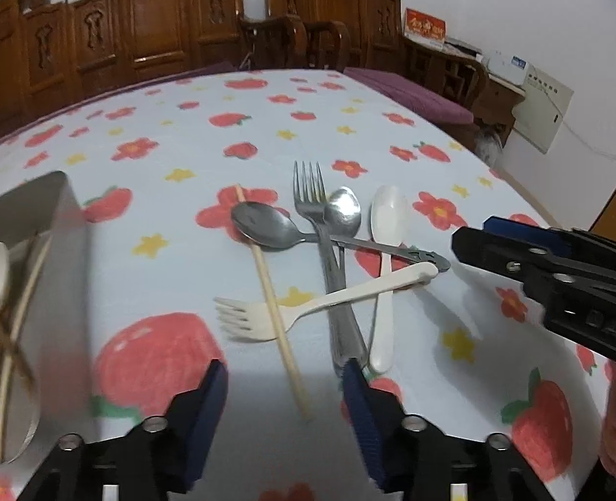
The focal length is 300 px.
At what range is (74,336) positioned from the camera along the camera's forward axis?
120 mm

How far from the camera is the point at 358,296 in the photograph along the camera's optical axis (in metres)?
0.181

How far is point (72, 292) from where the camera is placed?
0.441ft

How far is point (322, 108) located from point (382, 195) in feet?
0.832

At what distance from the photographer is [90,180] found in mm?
248

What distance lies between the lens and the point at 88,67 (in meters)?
0.769

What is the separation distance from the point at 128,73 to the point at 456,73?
1323 mm

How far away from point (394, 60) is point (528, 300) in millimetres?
1512

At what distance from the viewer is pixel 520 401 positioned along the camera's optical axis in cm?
14.5

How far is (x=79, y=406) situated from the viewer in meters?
0.097

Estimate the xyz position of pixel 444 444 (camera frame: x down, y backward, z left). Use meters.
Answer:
(0.048, -0.061, -0.037)

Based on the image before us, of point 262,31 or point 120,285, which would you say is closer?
point 120,285

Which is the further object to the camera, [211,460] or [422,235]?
[422,235]

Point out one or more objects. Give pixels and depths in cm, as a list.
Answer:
- wooden chopstick [273, 300]: 17.5 cm
- metal spoon [265, 226]: 19.8 cm
- metal tray [67, 271]: 13.5 cm
- white plastic fork [320, 303]: 17.5 cm
- metal fork [320, 231]: 21.7 cm
- white ceramic spoon [387, 220]: 23.2 cm

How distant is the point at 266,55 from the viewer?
2.629ft

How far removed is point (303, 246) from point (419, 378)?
0.381 feet

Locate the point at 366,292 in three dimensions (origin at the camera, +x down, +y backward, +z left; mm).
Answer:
(26, -183, -37)

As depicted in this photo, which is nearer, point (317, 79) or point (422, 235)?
point (422, 235)
